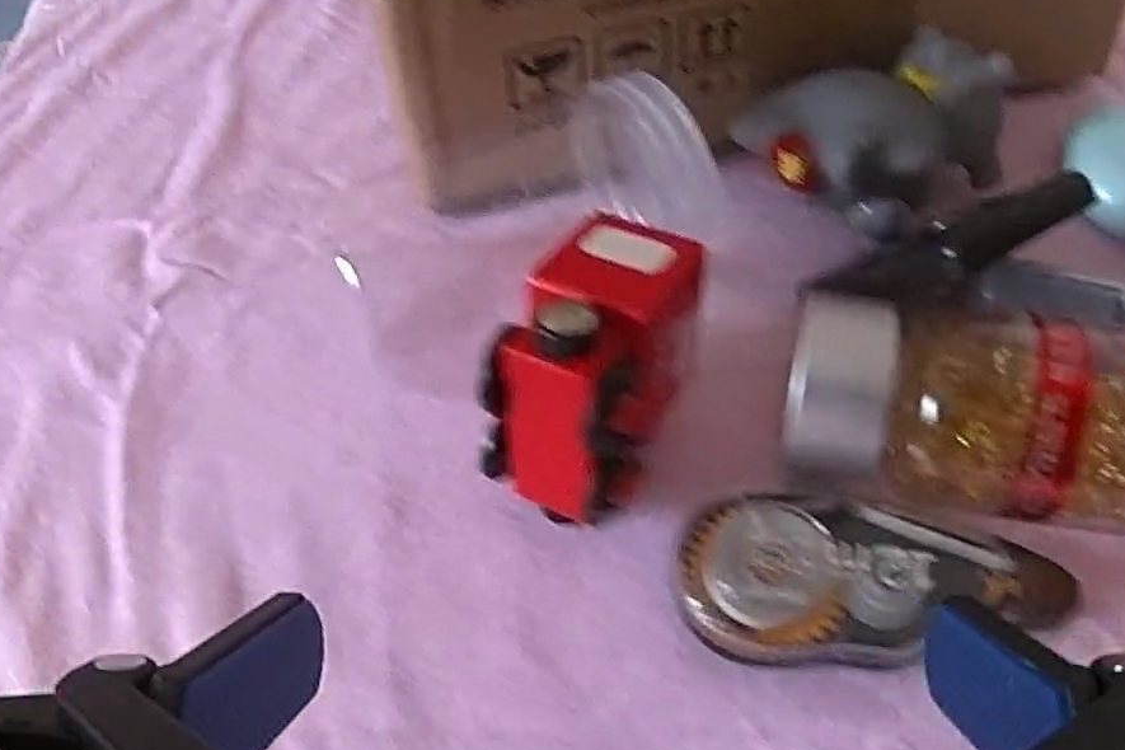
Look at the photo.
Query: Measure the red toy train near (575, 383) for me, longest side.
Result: 6.2 cm.
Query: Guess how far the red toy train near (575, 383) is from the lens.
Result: 17.3 cm.
